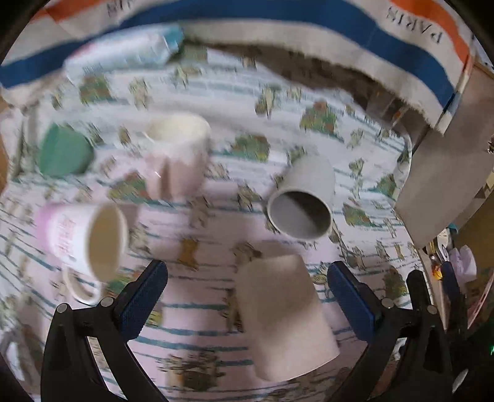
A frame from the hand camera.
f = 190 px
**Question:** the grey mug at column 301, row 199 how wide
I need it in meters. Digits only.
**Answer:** 0.078

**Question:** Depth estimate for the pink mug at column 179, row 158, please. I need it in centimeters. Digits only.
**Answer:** 19.8

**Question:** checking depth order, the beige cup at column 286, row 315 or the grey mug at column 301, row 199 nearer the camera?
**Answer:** beige cup

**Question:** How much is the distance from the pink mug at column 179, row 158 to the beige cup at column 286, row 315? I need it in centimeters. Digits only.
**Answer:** 18.7

